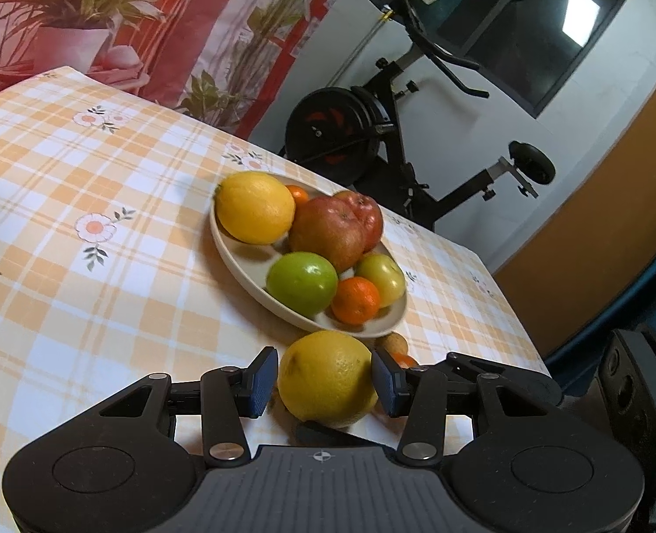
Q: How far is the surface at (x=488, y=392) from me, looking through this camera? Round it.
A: Roughly 8 cm
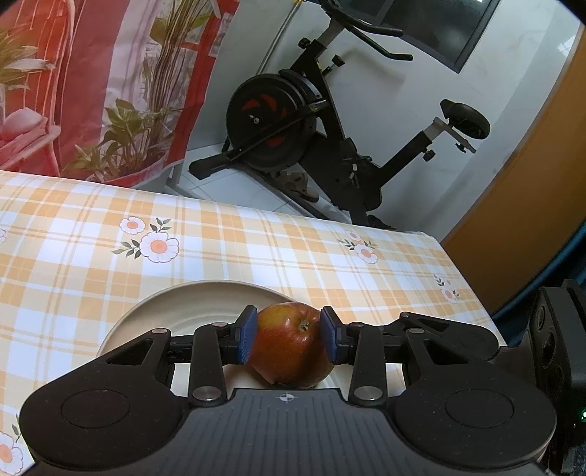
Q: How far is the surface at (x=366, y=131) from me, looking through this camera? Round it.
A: Roughly 121 cm
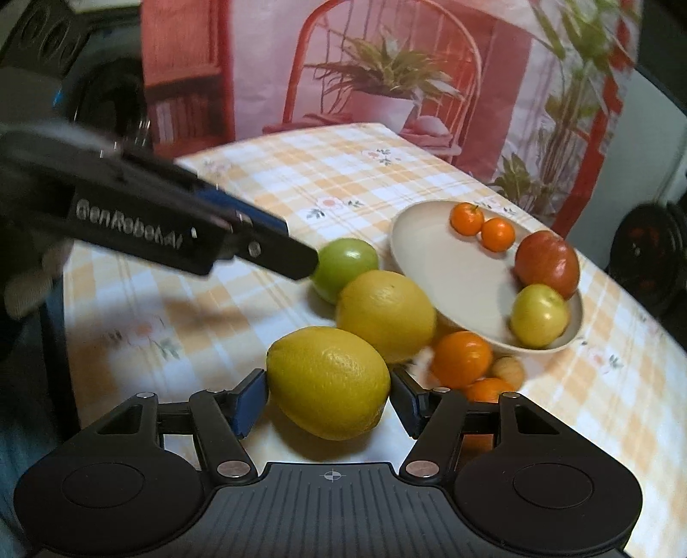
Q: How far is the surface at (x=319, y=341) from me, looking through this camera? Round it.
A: Roughly 13 cm
